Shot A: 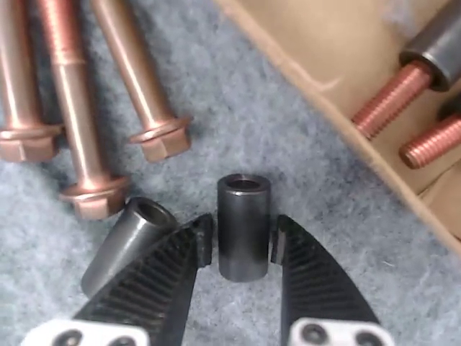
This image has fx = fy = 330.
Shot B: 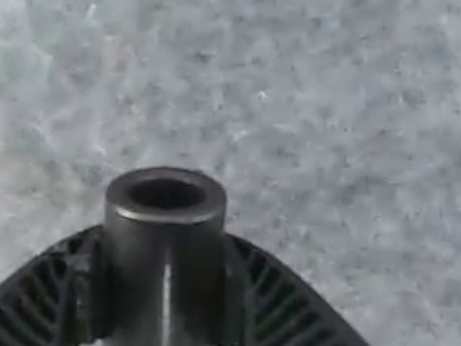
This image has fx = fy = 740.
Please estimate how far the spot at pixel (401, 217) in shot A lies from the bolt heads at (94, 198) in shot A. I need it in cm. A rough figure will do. Approx. 12 centimeters.
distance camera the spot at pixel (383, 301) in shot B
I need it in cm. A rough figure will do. Approx. 16 centimeters.
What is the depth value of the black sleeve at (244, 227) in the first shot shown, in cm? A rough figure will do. Approx. 11 centimeters.
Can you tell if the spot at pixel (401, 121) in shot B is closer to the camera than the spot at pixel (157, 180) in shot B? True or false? False.
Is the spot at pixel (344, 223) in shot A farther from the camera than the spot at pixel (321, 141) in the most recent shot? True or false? False.
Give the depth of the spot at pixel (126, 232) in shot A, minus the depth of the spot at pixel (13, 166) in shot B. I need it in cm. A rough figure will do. -5 centimeters.
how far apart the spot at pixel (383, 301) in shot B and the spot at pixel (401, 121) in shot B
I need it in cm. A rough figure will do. Approx. 4 centimeters.
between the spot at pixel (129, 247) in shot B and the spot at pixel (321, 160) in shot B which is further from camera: The spot at pixel (321, 160) in shot B.
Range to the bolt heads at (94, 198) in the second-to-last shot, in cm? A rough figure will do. Approx. 10 centimeters.
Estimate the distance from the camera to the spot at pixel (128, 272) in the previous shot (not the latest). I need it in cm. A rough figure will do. Approx. 9 centimeters.
